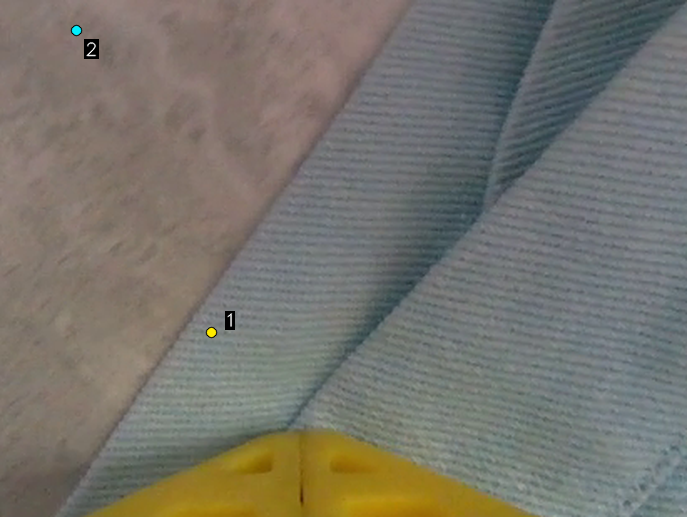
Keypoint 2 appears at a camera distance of 75 mm.
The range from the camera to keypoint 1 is 88 mm.
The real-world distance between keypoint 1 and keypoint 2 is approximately 42 mm.
